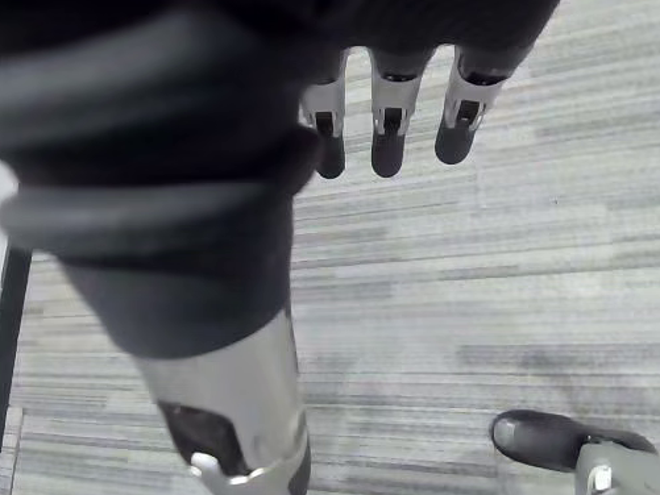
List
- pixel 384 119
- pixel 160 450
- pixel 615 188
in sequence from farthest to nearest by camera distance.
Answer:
pixel 160 450 > pixel 615 188 > pixel 384 119

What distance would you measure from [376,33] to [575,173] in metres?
0.681

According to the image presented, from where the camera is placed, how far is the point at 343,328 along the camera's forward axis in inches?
26.93

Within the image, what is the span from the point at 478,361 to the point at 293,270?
366mm

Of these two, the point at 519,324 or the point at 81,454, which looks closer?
the point at 519,324

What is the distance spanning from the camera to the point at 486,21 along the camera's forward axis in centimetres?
6.3

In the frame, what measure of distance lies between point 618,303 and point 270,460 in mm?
636

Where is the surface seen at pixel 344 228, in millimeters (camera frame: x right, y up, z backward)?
(28, 36, -740)

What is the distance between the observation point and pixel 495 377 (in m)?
0.574

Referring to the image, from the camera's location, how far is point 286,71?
4.8 cm

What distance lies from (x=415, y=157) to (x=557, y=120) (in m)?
0.240

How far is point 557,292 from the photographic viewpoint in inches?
22.89

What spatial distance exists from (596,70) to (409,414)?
2.125 feet

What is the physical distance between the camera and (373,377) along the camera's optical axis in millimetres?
641

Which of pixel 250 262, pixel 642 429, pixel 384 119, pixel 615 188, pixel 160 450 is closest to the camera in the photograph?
pixel 250 262

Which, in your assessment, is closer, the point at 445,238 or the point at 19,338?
the point at 445,238

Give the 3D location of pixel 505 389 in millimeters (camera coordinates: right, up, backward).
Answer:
(258, -208, -565)

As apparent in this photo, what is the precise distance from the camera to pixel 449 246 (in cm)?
65.3

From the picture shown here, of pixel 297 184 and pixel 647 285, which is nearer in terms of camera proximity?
pixel 297 184

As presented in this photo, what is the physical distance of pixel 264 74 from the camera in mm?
47

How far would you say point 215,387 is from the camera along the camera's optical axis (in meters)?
0.064

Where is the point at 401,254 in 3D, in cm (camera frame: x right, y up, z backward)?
(12.4, -1.2, -68.1)

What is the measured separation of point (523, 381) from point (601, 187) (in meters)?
0.323
